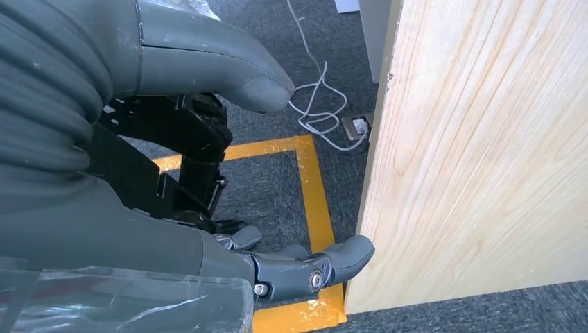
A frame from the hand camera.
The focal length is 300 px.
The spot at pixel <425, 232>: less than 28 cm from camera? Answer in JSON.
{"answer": false}

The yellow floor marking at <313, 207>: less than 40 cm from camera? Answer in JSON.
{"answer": false}

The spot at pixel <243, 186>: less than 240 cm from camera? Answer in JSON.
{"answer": true}

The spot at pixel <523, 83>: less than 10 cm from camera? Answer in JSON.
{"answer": false}

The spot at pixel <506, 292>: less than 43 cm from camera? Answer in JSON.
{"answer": false}

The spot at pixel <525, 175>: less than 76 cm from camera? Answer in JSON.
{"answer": true}

